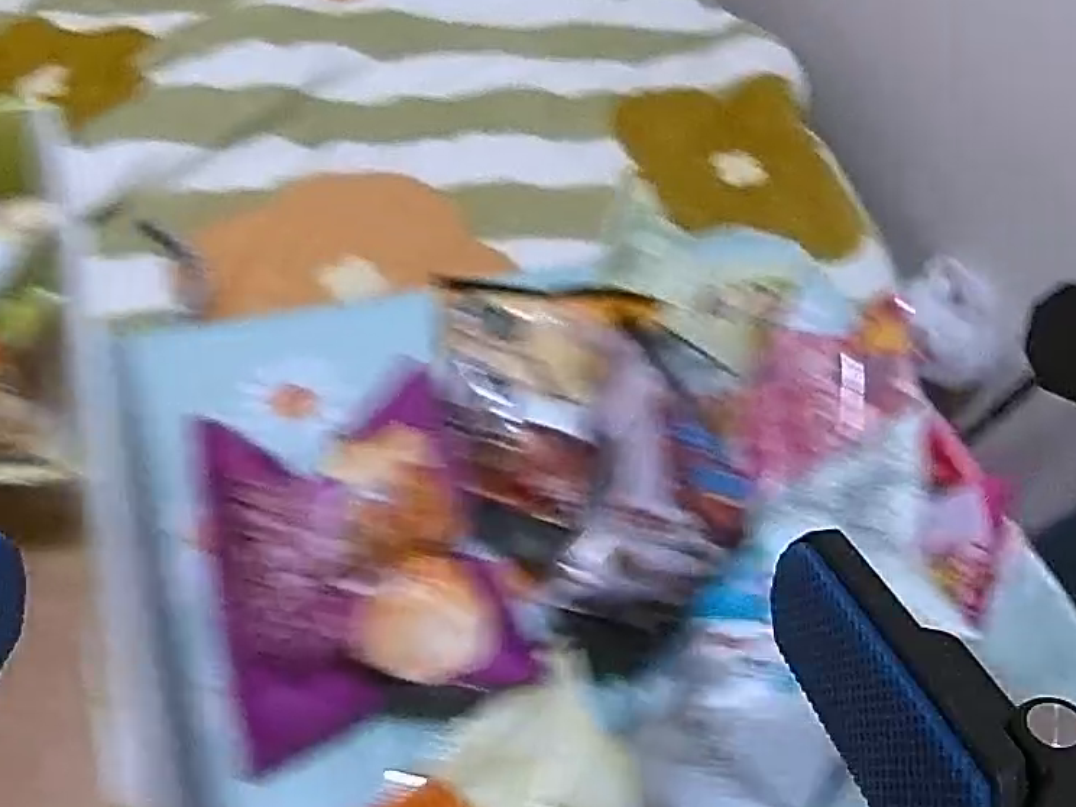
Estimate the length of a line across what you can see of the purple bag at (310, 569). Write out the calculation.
Physical size ≈ 9.0 cm
Opposite edges: (220, 601), (467, 514)
Size in pixels = √((467 - 220)² + (601 - 514)²) = 262 px
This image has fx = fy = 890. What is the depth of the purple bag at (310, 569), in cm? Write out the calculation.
Distance from the camera = focal length · physical size / size in pixels = 890 · 9.0 / 262 = 30.6 cm
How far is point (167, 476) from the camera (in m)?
0.345
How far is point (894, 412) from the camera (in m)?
0.324
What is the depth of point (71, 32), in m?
0.797
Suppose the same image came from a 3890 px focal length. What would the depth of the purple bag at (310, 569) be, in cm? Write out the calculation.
Distance from the camera = focal length · physical size / size in pixels = 3890 · 9.0 / 262 = 133.6 cm
